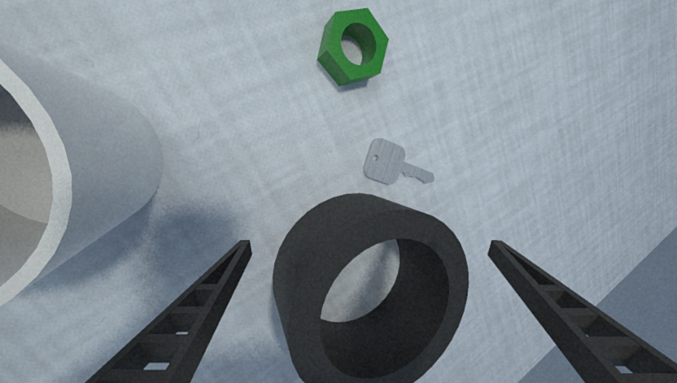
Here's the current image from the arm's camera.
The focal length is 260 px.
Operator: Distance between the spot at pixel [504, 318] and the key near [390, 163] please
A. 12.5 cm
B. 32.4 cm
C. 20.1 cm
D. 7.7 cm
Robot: C
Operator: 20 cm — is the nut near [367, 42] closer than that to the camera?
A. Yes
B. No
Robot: A
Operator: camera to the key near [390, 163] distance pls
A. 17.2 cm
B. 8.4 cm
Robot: A
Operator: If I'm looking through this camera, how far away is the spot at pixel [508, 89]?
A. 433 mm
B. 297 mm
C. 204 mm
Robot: C
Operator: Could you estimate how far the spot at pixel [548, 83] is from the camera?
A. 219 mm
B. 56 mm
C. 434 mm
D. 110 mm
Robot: A
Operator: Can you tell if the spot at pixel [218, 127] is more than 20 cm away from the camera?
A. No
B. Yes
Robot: A
